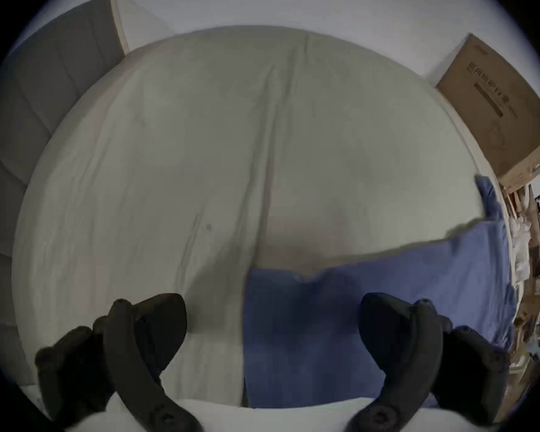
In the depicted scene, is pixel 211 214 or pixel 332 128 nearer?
pixel 211 214

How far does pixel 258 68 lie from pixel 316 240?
210 mm

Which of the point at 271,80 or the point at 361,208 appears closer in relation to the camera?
the point at 361,208

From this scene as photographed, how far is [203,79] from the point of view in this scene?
0.150m

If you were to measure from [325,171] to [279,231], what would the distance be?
0.173ft

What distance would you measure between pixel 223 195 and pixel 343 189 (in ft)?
0.252

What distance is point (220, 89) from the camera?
0.142 metres

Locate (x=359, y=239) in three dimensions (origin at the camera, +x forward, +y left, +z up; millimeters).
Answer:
(97, -55, -14)

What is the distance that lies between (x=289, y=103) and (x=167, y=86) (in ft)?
0.487

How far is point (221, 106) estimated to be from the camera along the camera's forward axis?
0.428 ft

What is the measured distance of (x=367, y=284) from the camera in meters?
0.087

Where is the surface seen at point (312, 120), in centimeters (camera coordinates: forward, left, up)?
(13.1, -3.6, 8.1)

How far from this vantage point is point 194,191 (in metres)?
0.101

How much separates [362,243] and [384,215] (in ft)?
0.097

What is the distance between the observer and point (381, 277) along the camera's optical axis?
0.089 m

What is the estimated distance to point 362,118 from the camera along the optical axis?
14.2 centimetres

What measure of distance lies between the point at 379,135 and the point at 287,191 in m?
0.119

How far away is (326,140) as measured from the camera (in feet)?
0.405

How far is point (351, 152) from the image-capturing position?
0.398 feet

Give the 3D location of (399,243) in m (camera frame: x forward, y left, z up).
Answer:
(0.098, -0.089, -0.019)

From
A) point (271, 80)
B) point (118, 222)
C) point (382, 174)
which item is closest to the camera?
point (118, 222)

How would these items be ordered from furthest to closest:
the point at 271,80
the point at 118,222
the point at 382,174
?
the point at 271,80
the point at 382,174
the point at 118,222

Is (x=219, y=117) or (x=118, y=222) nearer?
(x=118, y=222)
